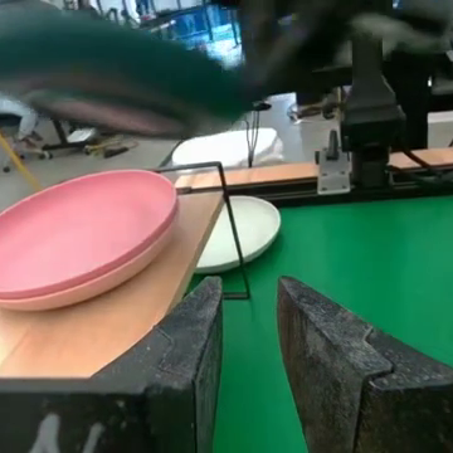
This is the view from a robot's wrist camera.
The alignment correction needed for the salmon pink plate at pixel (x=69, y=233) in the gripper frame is 14.7 cm left and 7.8 cm down.
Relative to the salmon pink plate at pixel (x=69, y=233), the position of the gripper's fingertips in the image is lower.
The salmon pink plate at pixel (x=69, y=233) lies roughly 31.0 cm from the fingertips.
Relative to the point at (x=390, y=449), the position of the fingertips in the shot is higher.
